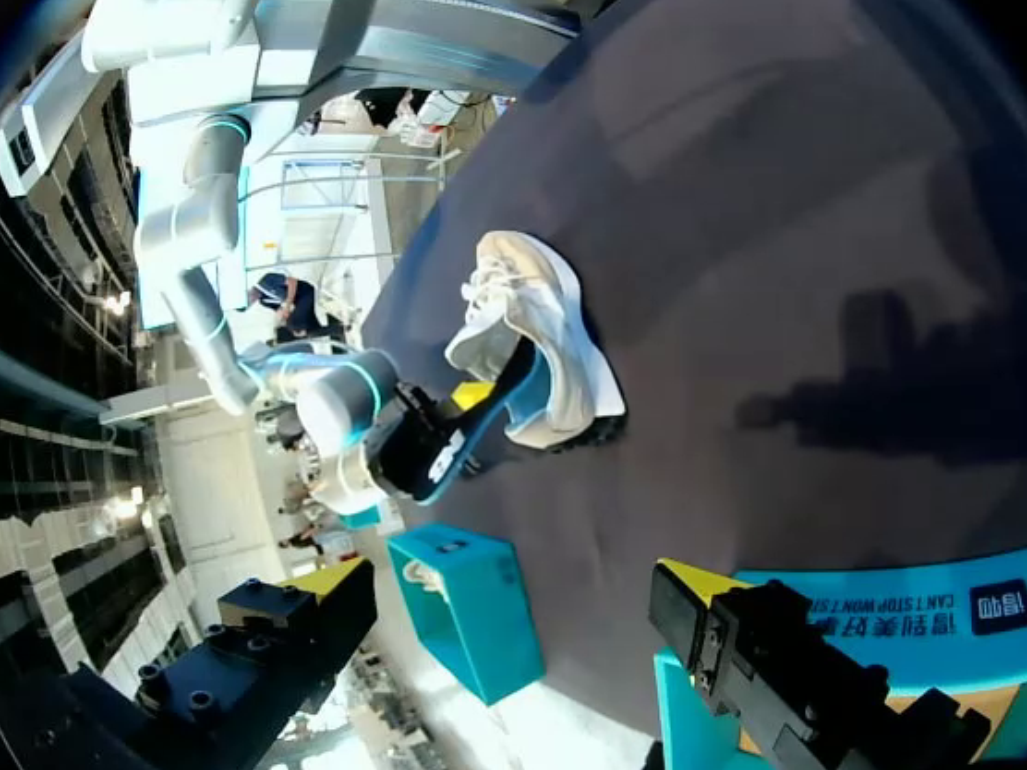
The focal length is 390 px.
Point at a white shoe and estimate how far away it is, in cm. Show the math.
Location: (523, 290)
Edges: (453, 365), (580, 316)
Size in the image = sqrt((580 - 453)^2 + (365 - 316)^2) = 136 px
Real size ≈ 14.9 cm
Depth = focal length * real size / size in the image = 390 * 14.9 / 136 = 42.7 cm
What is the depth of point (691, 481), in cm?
34.8
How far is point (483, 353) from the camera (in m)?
0.414
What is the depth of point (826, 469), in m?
0.234
